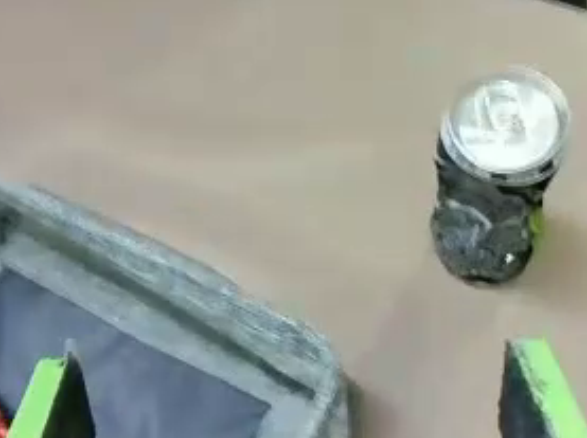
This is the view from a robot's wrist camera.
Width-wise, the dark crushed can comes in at 2 inches.
